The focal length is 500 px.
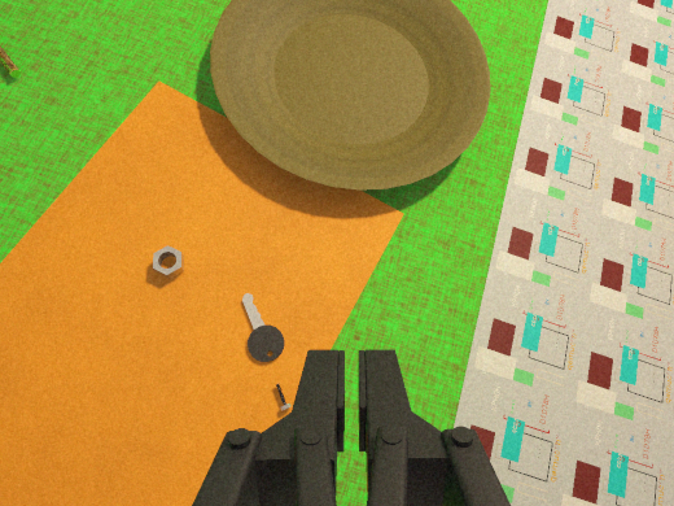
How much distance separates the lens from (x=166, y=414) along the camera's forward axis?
0.340 meters

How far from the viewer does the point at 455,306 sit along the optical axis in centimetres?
38.4

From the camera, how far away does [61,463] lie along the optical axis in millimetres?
325

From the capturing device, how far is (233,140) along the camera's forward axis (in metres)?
0.410

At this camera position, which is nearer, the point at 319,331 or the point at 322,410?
the point at 322,410

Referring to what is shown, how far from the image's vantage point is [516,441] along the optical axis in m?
0.957

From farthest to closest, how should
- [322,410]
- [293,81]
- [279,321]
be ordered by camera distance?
[293,81], [279,321], [322,410]

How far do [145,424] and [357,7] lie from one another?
0.388 m

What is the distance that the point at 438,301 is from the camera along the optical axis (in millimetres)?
385

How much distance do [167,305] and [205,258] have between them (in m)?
0.042

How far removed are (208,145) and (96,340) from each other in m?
0.167

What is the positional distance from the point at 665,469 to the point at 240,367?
3.300 ft

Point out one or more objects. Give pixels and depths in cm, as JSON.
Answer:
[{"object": "bolt", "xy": [283, 398], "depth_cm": 34.5}, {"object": "nut", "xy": [162, 256], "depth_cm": 36.7}, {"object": "key", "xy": [262, 335], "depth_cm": 35.9}, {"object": "plate", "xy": [350, 73], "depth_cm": 43.7}]

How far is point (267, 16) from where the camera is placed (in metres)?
0.438

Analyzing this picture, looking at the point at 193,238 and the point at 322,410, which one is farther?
the point at 193,238

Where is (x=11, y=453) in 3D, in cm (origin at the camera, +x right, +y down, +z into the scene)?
(-20.2, 12.5, 32.5)

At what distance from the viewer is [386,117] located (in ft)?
1.400

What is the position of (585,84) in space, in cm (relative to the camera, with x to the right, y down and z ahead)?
(64.1, -43.4, 125.5)
